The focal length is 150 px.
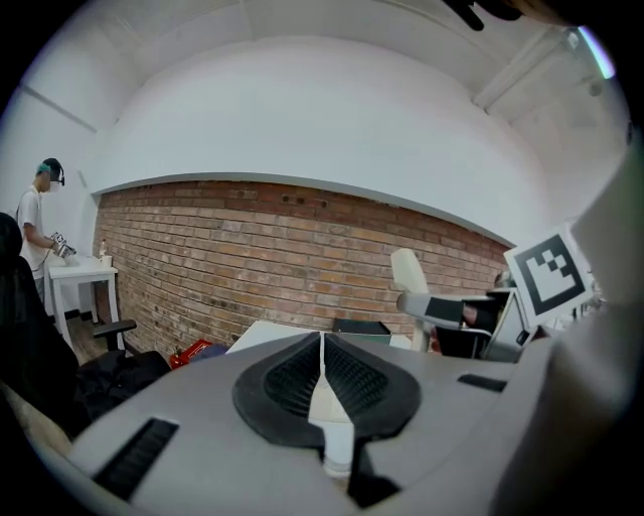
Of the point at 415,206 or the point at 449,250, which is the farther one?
the point at 449,250

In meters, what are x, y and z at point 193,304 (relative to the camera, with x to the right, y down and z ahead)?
(-0.743, 0.271, 0.703)

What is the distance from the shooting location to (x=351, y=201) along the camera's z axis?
0.74 m

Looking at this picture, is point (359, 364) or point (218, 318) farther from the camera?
point (218, 318)

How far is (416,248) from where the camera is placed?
0.76 metres

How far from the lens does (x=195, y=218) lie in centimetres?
71.0

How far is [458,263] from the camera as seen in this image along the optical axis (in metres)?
0.77

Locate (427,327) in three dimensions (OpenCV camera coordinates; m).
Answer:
(0.119, 0.079, 0.144)

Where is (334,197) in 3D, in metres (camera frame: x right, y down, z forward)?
(0.062, -0.311, 0.741)

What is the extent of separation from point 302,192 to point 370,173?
344 millimetres

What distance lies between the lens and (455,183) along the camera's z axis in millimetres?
615

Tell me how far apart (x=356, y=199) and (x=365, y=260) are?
0.32 m

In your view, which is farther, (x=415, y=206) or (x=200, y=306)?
(x=200, y=306)

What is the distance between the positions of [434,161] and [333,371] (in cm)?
96.7

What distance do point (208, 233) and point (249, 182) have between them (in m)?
0.35

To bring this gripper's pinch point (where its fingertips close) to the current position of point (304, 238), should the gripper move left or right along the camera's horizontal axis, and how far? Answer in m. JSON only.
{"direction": "left", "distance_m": 0.096}

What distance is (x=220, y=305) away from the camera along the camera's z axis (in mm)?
711

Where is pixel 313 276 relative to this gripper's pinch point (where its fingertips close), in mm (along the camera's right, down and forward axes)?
(-51, 38, 624)

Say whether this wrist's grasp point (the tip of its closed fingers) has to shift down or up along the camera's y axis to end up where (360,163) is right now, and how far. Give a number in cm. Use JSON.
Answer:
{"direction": "up", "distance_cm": 47.0}

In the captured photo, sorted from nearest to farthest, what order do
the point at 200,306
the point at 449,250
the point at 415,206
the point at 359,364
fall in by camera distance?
the point at 359,364
the point at 415,206
the point at 200,306
the point at 449,250

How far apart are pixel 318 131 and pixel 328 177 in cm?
26.0

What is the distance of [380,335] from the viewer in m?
0.60

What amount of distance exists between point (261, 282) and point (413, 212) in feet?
2.95

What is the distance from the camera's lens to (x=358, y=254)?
74.4 centimetres

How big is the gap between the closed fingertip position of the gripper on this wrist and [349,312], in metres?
0.68

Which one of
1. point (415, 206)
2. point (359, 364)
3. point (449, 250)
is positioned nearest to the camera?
point (359, 364)

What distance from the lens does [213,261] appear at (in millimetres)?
713
